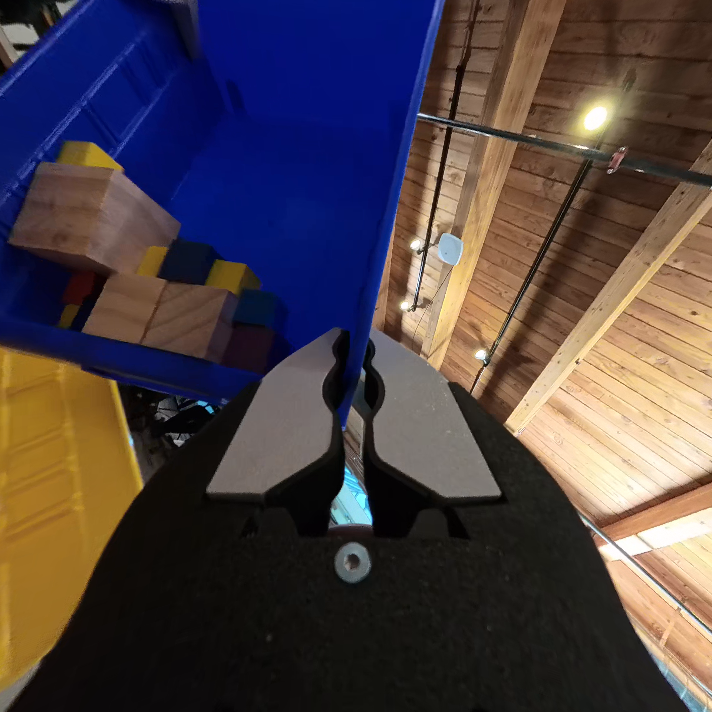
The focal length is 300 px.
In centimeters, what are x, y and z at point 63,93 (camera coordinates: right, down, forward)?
(-17.0, -15.2, 17.3)

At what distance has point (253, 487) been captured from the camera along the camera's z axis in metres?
0.064

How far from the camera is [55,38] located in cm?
16.6

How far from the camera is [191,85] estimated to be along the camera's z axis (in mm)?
244

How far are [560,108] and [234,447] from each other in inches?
114.34

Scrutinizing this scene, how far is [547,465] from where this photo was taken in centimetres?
335.2

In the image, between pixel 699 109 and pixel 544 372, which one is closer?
pixel 699 109

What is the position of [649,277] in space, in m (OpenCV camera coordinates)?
(1.850, -0.493, 1.885)

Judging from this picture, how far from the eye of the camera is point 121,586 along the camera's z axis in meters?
0.049

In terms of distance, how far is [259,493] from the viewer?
0.207ft

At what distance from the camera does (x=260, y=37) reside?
0.229m

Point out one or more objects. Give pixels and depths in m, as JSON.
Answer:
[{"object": "blue box", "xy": [300, 185], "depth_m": 0.245}, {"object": "yellow box", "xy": [58, 481], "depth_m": 0.152}]

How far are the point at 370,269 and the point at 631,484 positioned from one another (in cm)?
375.1

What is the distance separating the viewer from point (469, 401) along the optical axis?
88mm

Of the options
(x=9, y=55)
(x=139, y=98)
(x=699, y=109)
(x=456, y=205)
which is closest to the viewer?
(x=139, y=98)

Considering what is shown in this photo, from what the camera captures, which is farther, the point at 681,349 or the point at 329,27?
the point at 681,349

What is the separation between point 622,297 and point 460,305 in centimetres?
161.3

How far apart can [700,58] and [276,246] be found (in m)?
2.563
